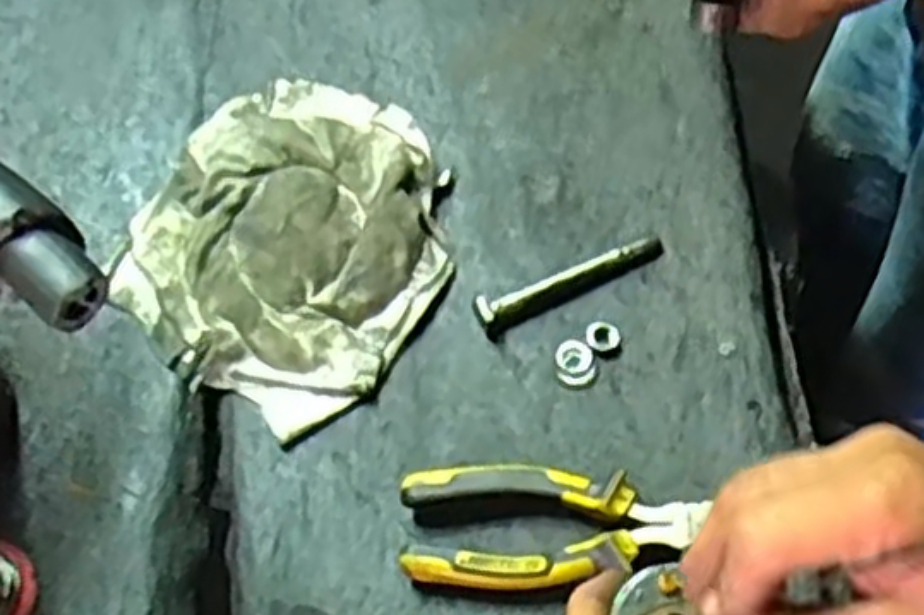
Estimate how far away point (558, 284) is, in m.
0.555
